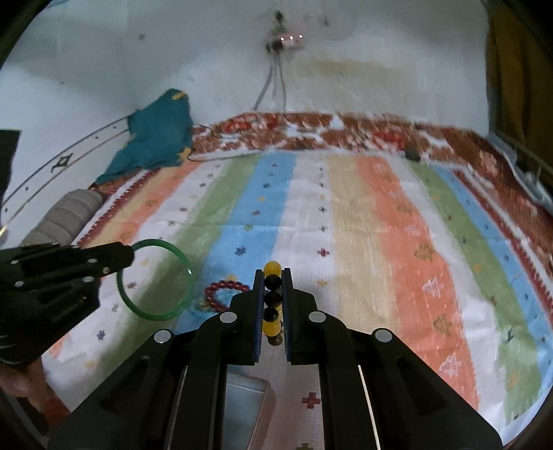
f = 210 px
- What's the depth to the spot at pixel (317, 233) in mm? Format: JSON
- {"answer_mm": 379}
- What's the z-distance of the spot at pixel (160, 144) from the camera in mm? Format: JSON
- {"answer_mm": 775}
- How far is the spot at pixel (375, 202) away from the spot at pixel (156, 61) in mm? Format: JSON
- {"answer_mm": 1309}
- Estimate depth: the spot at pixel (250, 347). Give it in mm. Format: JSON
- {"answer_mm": 64}
